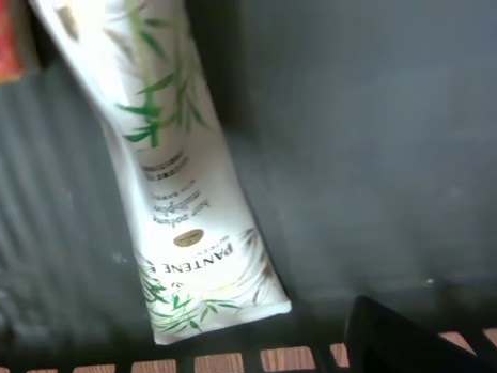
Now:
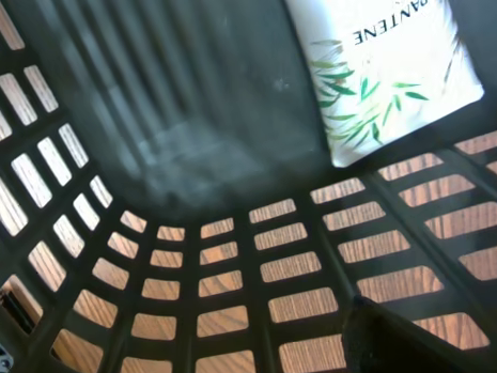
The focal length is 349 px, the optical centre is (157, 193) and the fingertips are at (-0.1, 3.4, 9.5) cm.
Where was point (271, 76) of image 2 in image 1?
[110, 248]
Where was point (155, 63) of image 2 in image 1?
out of view
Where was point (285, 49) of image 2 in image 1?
[123, 232]
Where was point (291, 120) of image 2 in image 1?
[126, 289]
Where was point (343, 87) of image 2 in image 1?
[158, 295]
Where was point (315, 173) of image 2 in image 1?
[147, 342]
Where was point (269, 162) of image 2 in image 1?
[106, 321]
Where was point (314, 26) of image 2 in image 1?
[136, 240]
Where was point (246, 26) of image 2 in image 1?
[87, 205]
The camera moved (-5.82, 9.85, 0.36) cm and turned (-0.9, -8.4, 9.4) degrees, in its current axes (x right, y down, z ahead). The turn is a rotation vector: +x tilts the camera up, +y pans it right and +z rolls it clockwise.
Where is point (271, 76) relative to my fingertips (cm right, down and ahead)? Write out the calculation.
Match in image 1: (110, 248)
Lens distortion: small
Without the rotation = (110, 248) rotated by (0.9, 8.4, -9.4) degrees = (170, 245)
Disparity in y = 245 - 76 = 169 px
Pixels from centre = 245 - 193 = 52 px
Depth = (focal length * move down - pixels from centre * move ahead) / disparity = (349 * 9.85 - 52 * 0.36) / 169 = (3437.65 - 18.72) / 169 = 3418.93 / 169 = 20.2 cm
Right of the camera = (x - centre x) * depth / focal length = (271 - 157) * 20.2 / 349 = 6.6 cm
Down from the camera = (y - centre y) * depth / focal length = (76 - 193) * 20.2 / 349 = -6.8 cm
From the fingertips = (right, down, depth) - fingertips = (6.6, -6.8, 20.2) - (-0.1, 3.4, 9.5) = (6.7, -10.2, 10.7) cm
Would the fingertips close on that exact spot? no
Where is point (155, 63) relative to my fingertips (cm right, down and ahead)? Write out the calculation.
Match in image 1: out of view, so can't triangulate
Depth ~ 20.7 cm
Right of the camera = (x - centre x) * depth / focal length = (155 - 157) * 20.7 / 349 = -0.1 cm
Down from the camera = (y - centre y) * depth / focal length = (63 - 193) * 20.7 / 349 = -7.7 cm
From the fingertips = (right, down, depth) - fingertips = (-0.1, -7.7, 20.7) - (-0.1, 3.4, 9.5) = (0.0, -11.1, 11.2) cm
Would the fingertips close on that exact spot? no
